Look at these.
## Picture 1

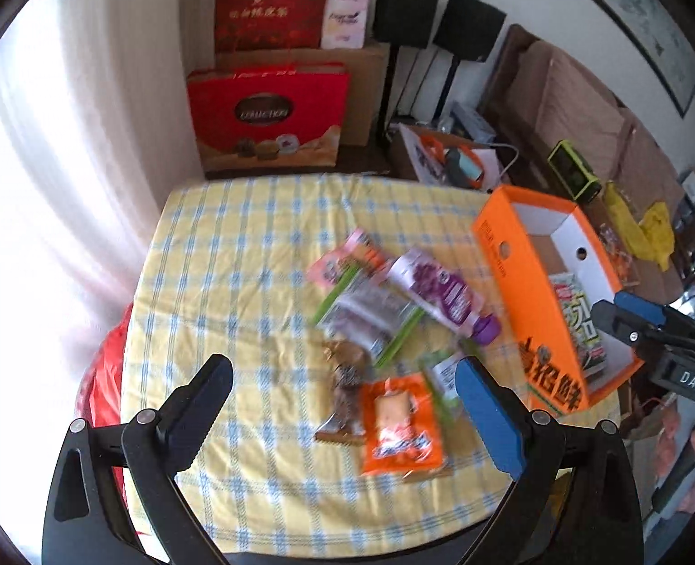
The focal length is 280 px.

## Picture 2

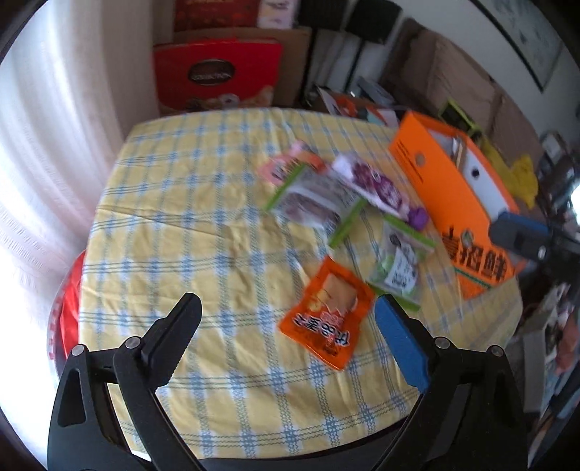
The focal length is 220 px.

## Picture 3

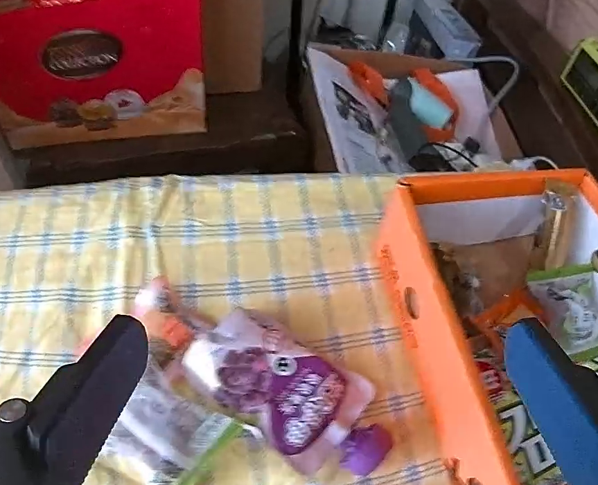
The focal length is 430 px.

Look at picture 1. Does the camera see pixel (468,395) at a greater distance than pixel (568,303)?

no

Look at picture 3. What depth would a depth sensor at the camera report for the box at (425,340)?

231 mm

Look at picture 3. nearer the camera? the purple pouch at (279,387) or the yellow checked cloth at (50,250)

the purple pouch

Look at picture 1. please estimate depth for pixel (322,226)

291 mm

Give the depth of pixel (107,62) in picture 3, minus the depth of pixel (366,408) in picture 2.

345 mm

